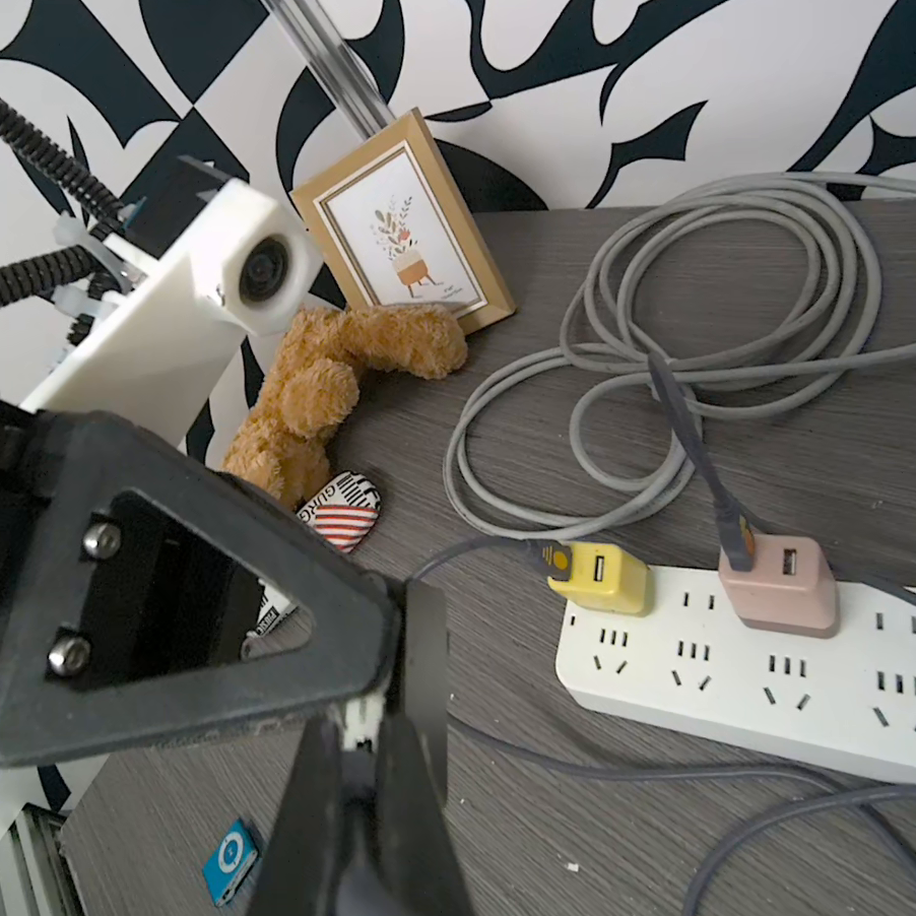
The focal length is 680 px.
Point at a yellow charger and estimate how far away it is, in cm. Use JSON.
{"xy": [600, 576], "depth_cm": 34.9}
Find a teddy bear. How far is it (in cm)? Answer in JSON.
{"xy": [330, 347], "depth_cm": 62.8}
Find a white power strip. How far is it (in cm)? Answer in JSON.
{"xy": [878, 699], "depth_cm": 29.4}
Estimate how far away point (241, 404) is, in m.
0.737
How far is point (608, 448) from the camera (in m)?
0.484
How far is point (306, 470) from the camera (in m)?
0.612
